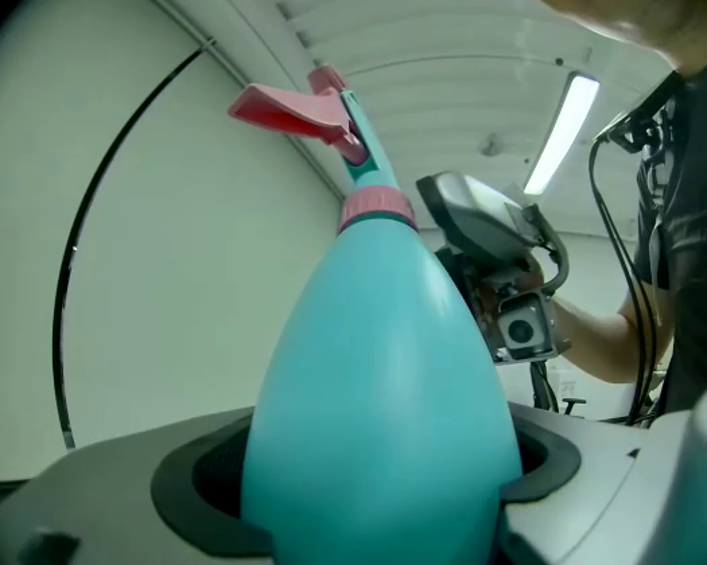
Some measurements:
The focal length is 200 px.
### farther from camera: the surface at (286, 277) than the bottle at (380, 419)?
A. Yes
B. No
A.

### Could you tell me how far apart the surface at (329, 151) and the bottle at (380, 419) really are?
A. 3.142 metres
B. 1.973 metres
B.

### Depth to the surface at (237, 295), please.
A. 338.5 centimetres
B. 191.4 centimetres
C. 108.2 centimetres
C.

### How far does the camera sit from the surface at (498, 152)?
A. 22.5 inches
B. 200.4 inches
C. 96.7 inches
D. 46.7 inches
D.

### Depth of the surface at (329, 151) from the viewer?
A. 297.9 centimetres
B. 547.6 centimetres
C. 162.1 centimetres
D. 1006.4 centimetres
C.

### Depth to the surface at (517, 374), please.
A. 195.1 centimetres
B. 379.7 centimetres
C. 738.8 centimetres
A.

